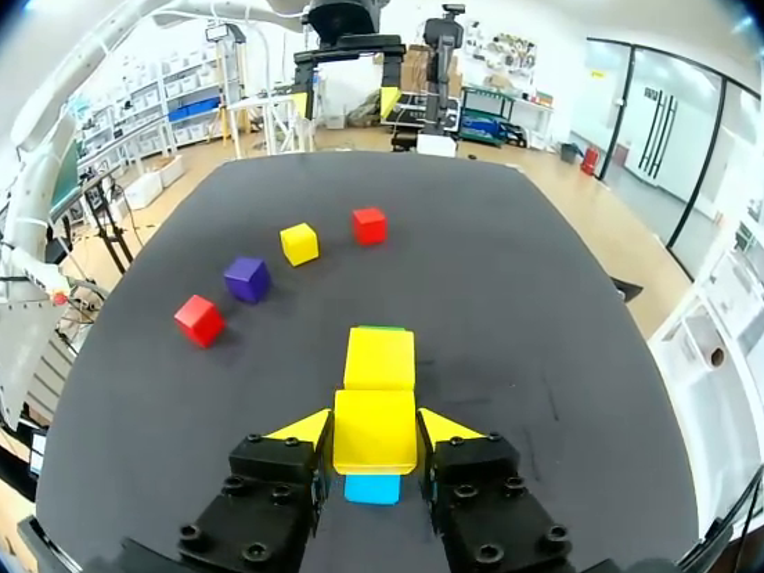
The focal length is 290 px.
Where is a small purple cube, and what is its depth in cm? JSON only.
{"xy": [248, 281], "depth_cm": 24.3}
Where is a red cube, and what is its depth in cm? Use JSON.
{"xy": [199, 317], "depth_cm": 21.0}
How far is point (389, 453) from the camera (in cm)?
9.3
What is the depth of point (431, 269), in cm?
30.7
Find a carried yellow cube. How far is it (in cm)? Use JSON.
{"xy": [381, 357], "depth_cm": 12.8}
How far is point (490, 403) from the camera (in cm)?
20.7
